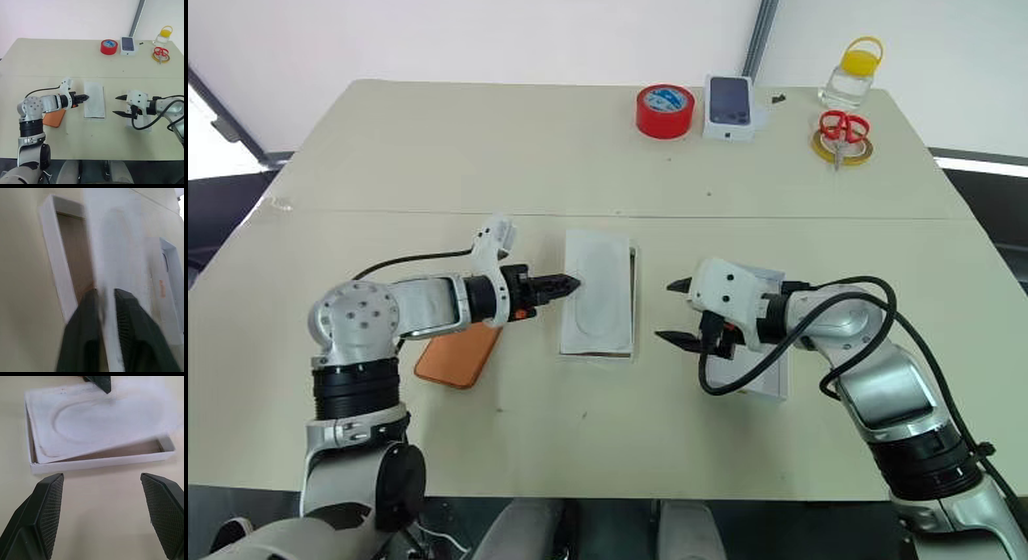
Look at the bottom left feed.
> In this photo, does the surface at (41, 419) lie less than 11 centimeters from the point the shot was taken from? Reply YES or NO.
NO
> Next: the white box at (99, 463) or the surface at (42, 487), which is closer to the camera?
the surface at (42, 487)
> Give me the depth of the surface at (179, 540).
~6.2 centimeters
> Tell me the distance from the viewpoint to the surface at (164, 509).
~7.2 centimeters
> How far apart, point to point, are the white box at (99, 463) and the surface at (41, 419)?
~7.9 centimeters
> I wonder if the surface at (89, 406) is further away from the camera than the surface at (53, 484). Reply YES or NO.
YES
